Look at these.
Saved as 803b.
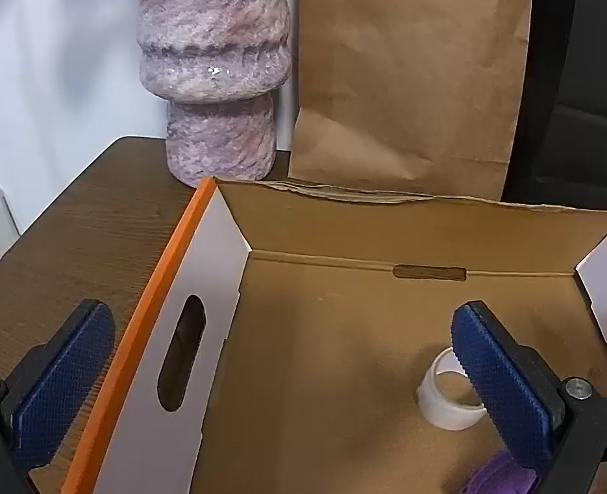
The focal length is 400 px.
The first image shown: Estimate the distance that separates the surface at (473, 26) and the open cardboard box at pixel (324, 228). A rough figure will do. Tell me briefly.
Around 198 mm, point to point.

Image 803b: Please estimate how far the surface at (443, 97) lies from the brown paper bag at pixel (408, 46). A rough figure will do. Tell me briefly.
About 51 mm apart.

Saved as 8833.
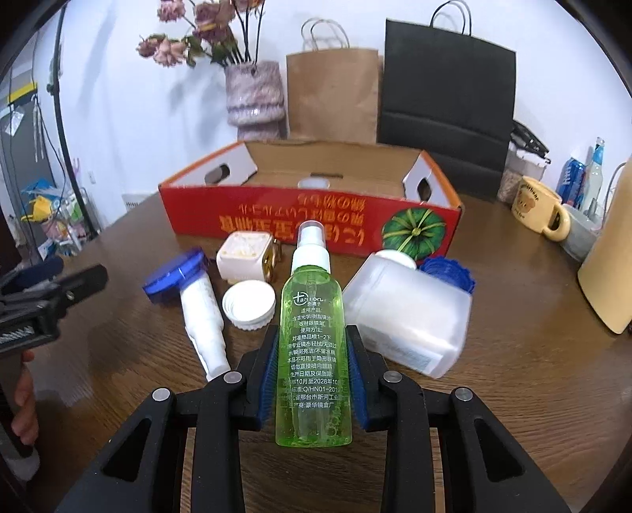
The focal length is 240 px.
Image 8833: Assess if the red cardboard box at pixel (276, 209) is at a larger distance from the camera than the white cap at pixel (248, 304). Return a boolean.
true

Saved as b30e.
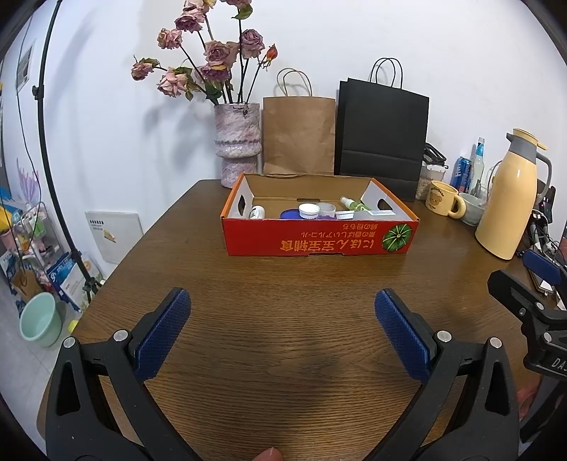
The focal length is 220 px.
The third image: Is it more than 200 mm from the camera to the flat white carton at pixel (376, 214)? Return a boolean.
true

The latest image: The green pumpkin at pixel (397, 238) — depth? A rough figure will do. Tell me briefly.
334 mm, roughly.

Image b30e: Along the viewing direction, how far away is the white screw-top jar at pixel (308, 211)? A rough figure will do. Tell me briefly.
409 mm from the camera.

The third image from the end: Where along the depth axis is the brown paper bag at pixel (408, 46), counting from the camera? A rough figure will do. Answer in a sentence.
The camera is 282 mm from the brown paper bag at pixel (408, 46).

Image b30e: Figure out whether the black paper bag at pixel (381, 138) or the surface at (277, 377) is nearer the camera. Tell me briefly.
the surface at (277, 377)

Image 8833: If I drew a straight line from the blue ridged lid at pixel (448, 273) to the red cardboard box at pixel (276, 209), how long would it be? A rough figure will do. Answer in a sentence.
I get 165 mm.

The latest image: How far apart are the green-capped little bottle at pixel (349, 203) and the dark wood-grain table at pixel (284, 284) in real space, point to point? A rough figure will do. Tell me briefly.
approx 271 mm

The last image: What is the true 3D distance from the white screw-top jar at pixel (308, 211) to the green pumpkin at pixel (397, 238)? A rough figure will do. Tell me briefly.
Estimated: 170 mm.

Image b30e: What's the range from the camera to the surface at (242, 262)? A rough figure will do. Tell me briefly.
About 330 mm.

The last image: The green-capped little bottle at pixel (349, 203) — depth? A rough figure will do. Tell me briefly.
476 mm from the camera.

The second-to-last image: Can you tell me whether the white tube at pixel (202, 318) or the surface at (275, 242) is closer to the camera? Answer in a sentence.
The white tube at pixel (202, 318) is nearer the lens.

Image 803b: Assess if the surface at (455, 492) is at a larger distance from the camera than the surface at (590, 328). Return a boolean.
false

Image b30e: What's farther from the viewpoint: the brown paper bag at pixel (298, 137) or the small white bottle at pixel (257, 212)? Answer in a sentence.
I'd go with the brown paper bag.

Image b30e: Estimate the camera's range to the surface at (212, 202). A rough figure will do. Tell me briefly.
Looks like 520 mm.

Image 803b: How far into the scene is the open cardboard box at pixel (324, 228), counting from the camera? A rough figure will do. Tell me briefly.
Roughly 271 mm from the viewpoint.

